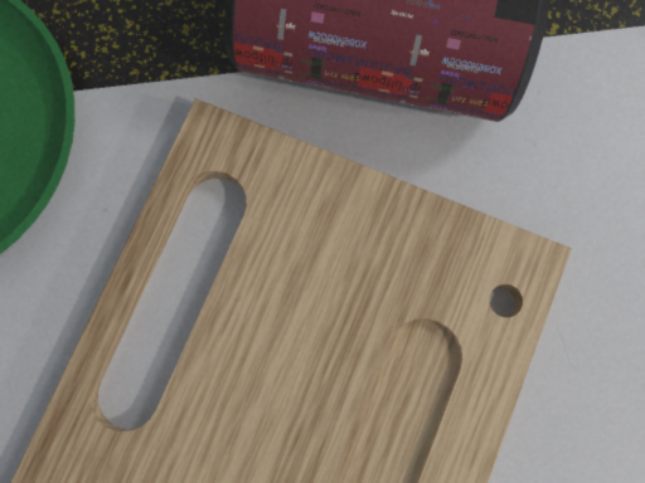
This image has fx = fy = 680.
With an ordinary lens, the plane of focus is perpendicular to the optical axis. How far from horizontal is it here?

11°

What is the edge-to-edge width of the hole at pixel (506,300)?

1.4 centimetres

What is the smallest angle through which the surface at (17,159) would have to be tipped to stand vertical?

90°

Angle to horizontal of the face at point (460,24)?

25°

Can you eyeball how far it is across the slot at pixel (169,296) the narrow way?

2.9 centimetres

